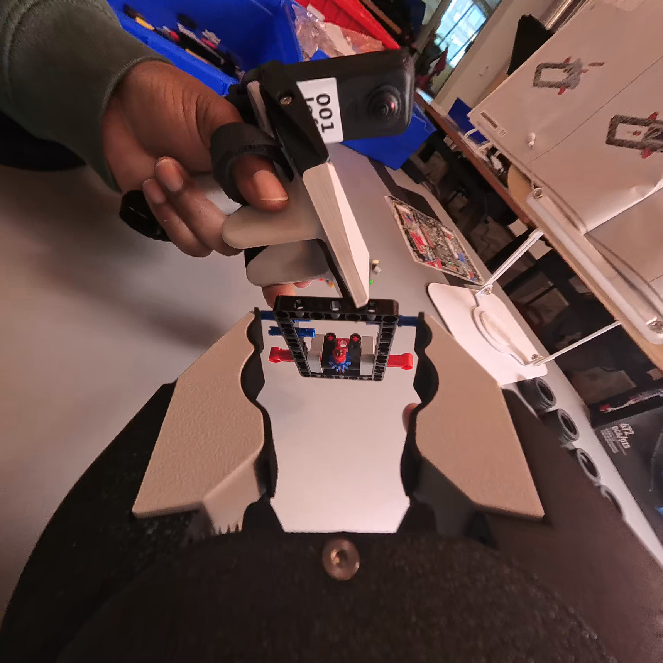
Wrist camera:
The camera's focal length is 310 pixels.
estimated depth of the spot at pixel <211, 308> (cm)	23.7
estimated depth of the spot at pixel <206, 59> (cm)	47.0
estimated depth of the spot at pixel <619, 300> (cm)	31.2
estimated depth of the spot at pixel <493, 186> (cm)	157.8
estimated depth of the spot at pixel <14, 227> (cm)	19.7
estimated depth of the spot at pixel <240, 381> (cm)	9.2
